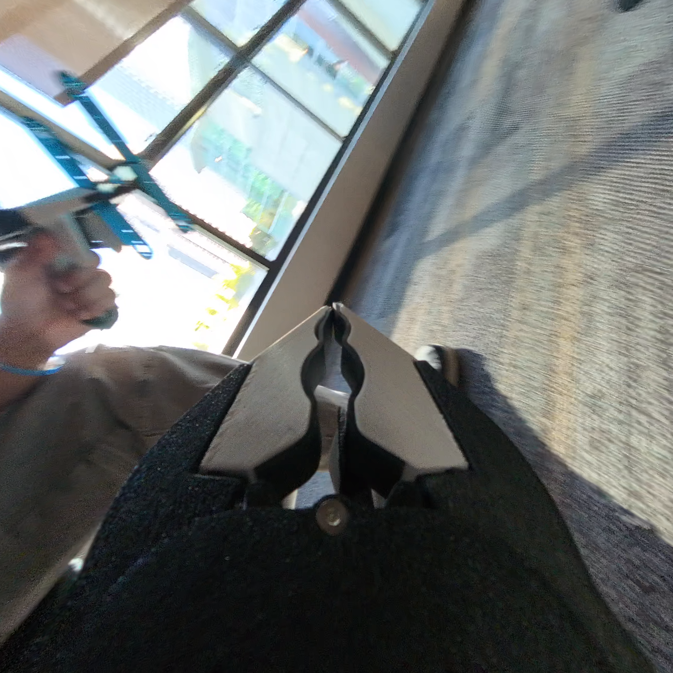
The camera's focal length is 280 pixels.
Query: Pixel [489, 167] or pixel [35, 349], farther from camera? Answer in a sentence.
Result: Pixel [489, 167] is farther.
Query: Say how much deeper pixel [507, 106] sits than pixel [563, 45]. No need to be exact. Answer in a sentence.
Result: Pixel [507, 106] sits 12 cm further back.
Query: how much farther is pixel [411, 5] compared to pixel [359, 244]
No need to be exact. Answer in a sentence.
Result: Pixel [411, 5] is farther by 120 cm.
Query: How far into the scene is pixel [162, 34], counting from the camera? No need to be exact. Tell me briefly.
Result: Estimated at 160 cm.
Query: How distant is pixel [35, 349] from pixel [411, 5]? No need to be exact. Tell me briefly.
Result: roughly 435 cm
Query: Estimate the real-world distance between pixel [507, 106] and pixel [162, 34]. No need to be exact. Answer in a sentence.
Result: It comes to 196 cm.
